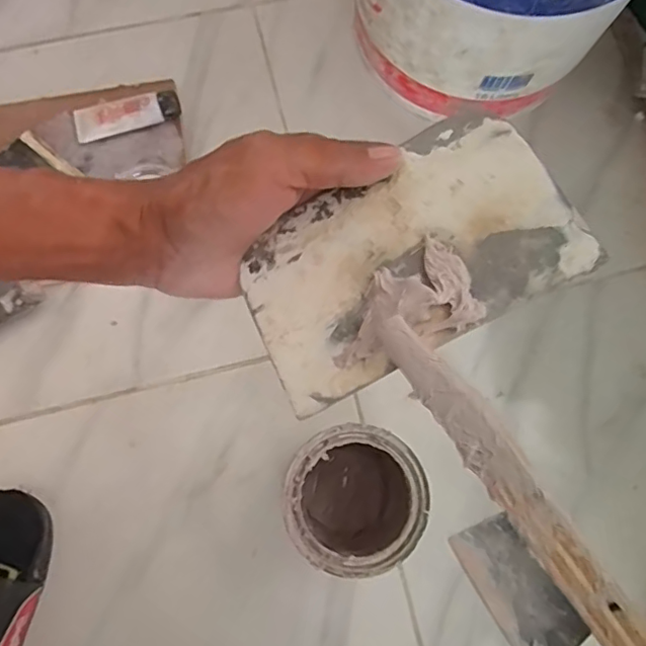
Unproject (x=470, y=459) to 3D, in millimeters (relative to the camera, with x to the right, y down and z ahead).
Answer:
(59, 55, 225)

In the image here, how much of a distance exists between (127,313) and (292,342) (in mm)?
336

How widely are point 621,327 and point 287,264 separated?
432mm

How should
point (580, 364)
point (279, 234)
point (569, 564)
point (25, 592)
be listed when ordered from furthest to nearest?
1. point (580, 364)
2. point (25, 592)
3. point (279, 234)
4. point (569, 564)

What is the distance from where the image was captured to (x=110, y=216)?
0.242m

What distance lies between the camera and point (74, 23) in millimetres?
617

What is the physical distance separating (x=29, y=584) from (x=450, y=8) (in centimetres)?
59.1

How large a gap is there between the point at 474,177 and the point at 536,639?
447mm

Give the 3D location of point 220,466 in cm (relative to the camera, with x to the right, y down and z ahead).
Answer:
(-9.7, 13.5, 52.8)

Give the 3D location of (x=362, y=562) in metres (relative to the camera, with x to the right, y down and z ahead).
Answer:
(0.028, 0.168, 0.394)

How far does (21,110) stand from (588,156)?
59.2 cm

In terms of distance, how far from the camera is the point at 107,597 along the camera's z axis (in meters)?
0.496

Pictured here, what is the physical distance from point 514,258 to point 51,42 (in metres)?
0.601

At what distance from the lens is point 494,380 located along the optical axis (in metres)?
0.547

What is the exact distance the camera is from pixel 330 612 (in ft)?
1.640

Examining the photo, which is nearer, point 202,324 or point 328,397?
point 328,397

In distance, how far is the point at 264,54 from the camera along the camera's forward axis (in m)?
0.622

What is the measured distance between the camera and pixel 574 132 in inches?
23.79

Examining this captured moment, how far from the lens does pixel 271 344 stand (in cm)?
26.6

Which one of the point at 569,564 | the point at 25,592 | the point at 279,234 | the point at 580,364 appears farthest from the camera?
the point at 580,364

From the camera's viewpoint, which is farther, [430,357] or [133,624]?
[133,624]

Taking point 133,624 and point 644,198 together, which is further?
point 644,198

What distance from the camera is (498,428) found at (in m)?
0.222
